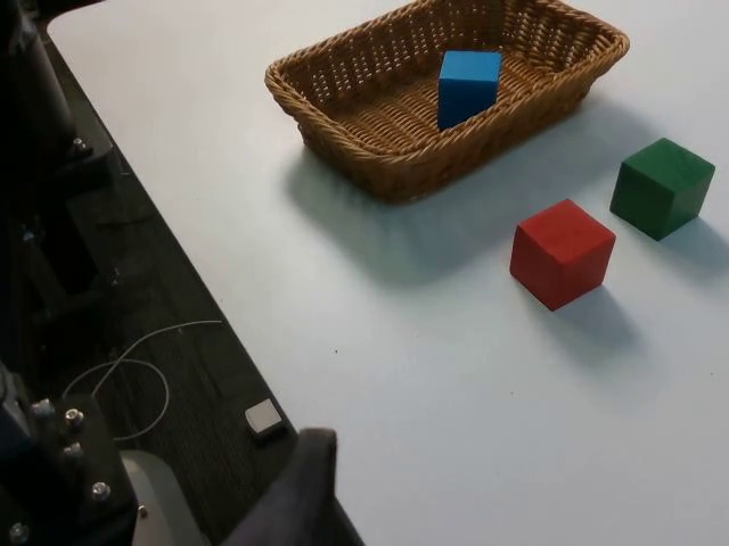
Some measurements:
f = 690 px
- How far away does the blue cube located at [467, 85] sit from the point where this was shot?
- 23.5 inches
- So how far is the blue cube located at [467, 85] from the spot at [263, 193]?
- 7.8 inches
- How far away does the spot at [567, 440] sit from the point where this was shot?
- 16.8 inches
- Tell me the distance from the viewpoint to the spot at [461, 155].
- 22.8 inches
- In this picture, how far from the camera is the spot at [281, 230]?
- 22.5 inches
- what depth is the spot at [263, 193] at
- 23.8 inches
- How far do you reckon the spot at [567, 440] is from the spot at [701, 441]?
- 3.1 inches
